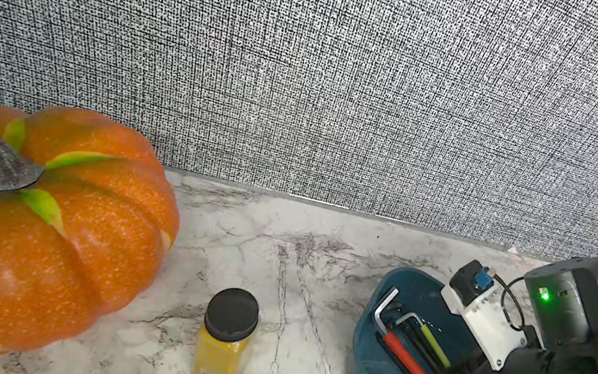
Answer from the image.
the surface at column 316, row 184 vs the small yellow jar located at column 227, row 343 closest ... the small yellow jar located at column 227, row 343
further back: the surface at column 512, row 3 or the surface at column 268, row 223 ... the surface at column 268, row 223
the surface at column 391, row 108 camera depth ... 54.2 cm
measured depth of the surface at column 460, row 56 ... 48.3 cm
